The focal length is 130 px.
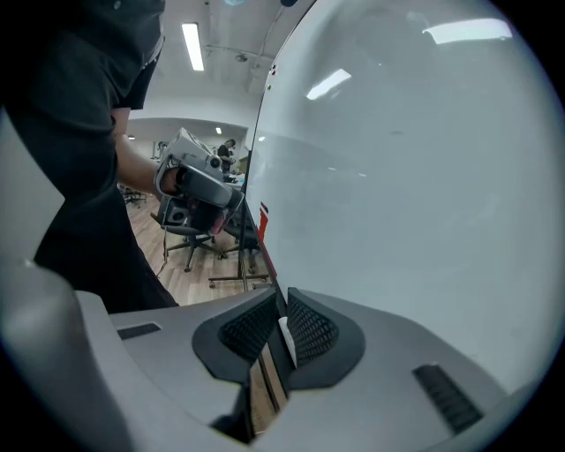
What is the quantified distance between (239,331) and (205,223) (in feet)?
0.428

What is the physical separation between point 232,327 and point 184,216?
0.158 metres

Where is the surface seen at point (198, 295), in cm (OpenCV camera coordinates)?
(-65.9, 54.0, 85.4)

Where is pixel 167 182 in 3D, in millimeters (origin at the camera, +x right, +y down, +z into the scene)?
(-150, -55, 135)

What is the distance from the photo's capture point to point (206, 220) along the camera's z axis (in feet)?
0.504

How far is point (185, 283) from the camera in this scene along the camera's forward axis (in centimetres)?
89.6

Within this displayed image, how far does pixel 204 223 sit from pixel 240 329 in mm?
130

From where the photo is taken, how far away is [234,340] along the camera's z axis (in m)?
0.068

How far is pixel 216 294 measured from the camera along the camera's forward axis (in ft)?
3.007

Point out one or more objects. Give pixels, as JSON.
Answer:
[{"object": "marker", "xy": [285, 338]}]

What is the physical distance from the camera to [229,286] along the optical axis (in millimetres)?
1014

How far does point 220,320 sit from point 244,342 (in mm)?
34

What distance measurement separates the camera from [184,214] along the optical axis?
6.16 inches

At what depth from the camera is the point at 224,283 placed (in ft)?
3.343

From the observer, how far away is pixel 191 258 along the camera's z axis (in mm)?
1065
